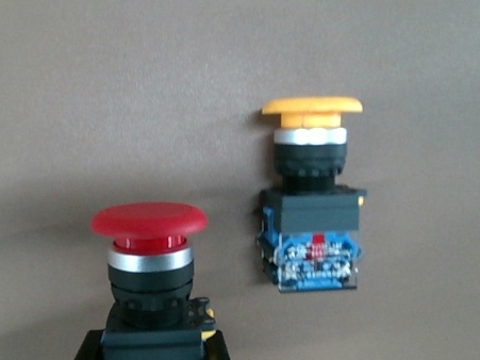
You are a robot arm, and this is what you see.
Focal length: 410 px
What's the distance to the red button from the camera position, in centimeters? Answer in JSON.
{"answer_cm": 12.7}
